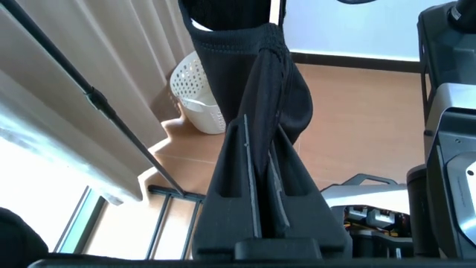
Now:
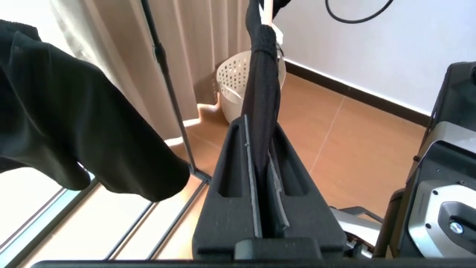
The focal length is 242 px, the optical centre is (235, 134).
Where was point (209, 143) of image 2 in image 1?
[188, 159]
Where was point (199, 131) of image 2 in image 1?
[173, 150]
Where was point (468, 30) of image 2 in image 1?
out of view
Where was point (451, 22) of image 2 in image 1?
out of view
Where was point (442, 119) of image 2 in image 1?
[440, 80]
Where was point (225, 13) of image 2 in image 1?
[157, 19]
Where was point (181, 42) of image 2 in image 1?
[118, 68]
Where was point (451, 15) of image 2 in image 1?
out of view
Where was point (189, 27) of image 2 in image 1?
[122, 49]
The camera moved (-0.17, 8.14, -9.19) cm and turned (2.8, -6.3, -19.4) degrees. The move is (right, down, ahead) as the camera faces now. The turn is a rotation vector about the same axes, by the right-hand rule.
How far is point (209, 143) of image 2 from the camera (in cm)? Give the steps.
Match in image 1: (188, 159)
Lens distortion: small
Without the rotation = (188, 159) rotated by (-2.8, 6.3, 19.4) degrees = (207, 158)
Shift in y = 158 - 143 = 15 px
Pixels from centre = 158 - 134 = 24 px
Depth = (focal length * move down - pixels from centre * move ahead) / shift = (242 * 8.14 - 24 * (-9.19)) / 15 = (1969.88 - (-220.56)) / 15 = 2190.44 / 15 = 146.0 cm
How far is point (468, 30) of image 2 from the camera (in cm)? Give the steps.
Match in image 1: out of view, so can't triangulate
Depth by eye ~ 107.3 cm
